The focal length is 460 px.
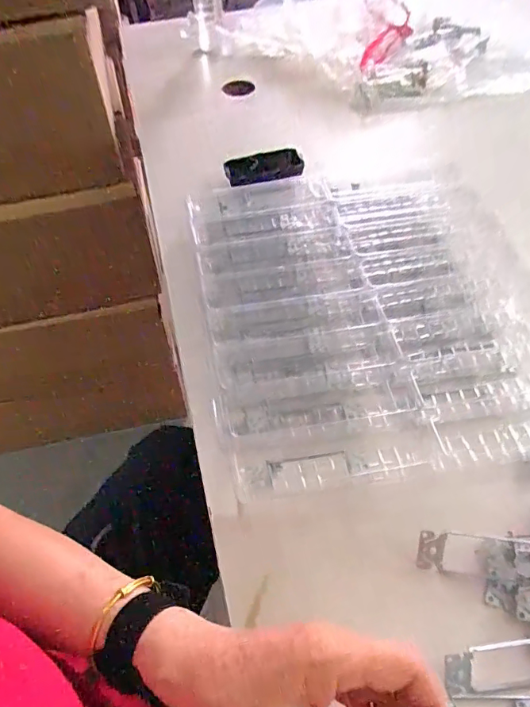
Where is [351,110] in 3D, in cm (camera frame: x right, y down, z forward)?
(14.1, -35.7, 88.3)

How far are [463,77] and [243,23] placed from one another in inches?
16.88

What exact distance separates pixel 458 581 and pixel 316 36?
1.095 m

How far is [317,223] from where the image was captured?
62.0 cm

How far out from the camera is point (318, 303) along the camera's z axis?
0.512 m

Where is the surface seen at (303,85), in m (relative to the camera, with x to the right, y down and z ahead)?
(0.063, -0.399, 0.898)

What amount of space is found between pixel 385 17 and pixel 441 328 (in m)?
0.770

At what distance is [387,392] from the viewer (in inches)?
18.25

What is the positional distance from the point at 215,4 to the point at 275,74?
187 mm

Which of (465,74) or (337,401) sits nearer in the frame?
(337,401)

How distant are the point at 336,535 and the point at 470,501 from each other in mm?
125

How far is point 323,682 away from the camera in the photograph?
192 mm

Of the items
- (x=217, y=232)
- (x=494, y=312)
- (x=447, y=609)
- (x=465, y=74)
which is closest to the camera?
(x=447, y=609)

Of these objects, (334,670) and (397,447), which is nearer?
(334,670)

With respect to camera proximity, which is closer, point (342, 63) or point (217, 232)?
point (217, 232)

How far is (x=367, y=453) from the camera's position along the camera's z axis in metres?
0.402

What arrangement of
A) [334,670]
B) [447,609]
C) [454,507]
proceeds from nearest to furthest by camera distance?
1. [334,670]
2. [447,609]
3. [454,507]

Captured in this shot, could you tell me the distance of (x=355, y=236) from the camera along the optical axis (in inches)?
23.50

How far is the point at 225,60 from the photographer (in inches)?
42.43

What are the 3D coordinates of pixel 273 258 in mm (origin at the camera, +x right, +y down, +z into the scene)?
(11, -90, 562)

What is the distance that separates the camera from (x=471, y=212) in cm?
59.7

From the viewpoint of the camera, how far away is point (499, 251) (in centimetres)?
57.0
